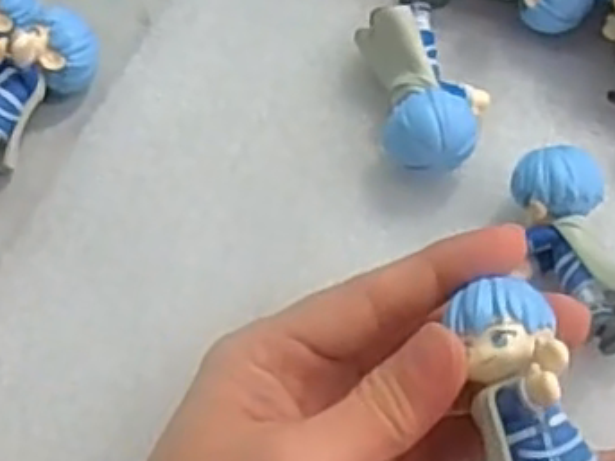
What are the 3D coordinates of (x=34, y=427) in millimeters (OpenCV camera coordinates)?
(-77, 56, 314)

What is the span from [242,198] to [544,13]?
118 mm

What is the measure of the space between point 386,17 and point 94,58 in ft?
0.323

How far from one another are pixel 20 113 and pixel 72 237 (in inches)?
1.75

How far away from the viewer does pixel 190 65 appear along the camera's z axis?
366 millimetres

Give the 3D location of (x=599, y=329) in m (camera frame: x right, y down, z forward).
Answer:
(0.082, 0.028, 0.297)

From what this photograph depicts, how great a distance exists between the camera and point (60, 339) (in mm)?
326

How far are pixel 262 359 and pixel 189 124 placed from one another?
0.115 meters

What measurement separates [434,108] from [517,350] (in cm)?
10.2

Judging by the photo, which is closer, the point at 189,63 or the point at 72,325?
the point at 72,325

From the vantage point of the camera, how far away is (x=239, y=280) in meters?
0.332

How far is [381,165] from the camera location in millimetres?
348

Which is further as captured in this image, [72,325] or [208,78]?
[208,78]

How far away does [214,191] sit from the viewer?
346 millimetres

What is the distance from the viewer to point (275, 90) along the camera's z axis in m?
0.362

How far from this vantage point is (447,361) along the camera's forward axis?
0.823 ft

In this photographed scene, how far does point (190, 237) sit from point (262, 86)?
0.060 metres

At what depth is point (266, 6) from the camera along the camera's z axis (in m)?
0.379

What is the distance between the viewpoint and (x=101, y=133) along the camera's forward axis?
0.356 meters

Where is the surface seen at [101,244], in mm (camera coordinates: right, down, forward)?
(-64, 4, 339)
